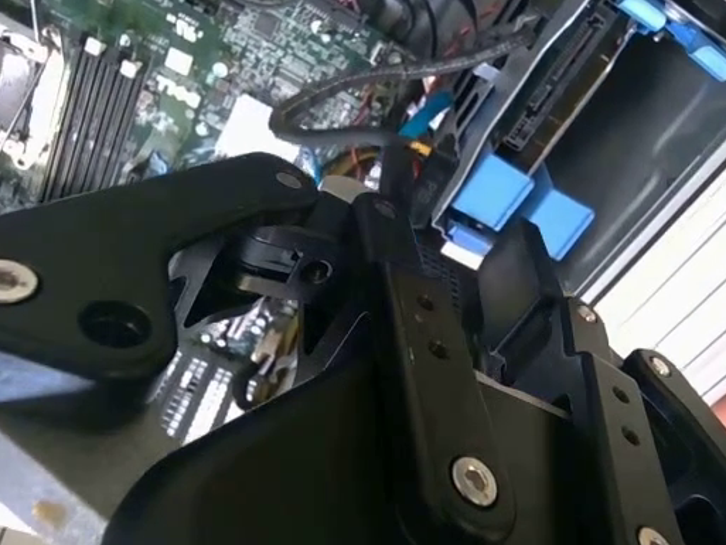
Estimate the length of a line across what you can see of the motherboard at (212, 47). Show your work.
Physical span ≈ 19.4 cm
Opposite edges: (61, 47), (395, 47)
Span in pixels = 395 - 61 = 334 px
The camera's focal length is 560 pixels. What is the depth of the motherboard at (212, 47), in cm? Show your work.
Depth = focal length × physical span / span in pixels = 560 × 19.4 / 334 = 32.5 cm
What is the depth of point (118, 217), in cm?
8.0
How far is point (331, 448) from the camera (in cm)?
7.0
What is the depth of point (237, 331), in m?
0.422
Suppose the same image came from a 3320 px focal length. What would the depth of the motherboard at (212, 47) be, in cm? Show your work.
Depth = focal length × physical span / span in pixels = 3320 × 19.4 / 334 = 192.8 cm
